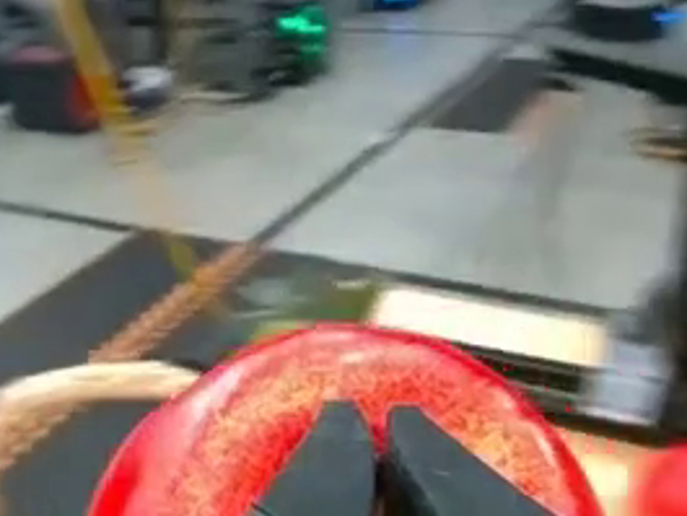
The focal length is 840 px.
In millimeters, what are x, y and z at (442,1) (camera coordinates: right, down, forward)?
(721, -1893, 6364)

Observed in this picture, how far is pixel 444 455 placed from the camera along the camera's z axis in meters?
0.087

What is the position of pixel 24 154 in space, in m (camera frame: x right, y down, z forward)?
(-1.648, -0.534, 4.285)

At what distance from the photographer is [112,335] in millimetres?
2607

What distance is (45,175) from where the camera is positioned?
157.02 inches

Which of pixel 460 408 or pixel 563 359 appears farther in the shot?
pixel 563 359

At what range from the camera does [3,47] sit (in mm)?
4553

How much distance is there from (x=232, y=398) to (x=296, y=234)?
10.179 ft

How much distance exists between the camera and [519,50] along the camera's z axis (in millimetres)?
5490

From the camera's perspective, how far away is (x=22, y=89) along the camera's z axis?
4.485 m

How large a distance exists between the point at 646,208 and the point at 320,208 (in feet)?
4.173

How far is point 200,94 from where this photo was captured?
502.0 cm

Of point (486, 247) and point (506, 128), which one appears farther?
point (506, 128)

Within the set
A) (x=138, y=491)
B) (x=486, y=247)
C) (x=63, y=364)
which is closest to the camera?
(x=138, y=491)

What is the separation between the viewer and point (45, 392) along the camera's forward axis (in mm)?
239

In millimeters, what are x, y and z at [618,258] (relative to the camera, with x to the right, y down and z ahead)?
(942, 3, 2938)

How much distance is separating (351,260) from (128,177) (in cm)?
141.7

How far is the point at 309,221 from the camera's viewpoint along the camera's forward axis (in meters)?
3.342

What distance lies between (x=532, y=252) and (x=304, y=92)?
97.84 inches

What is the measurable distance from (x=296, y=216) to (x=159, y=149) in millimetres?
1222

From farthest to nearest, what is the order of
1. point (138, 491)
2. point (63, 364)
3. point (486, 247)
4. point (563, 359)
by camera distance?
point (486, 247) > point (63, 364) > point (563, 359) > point (138, 491)

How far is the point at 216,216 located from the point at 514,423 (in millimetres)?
3352

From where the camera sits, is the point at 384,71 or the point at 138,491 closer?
the point at 138,491
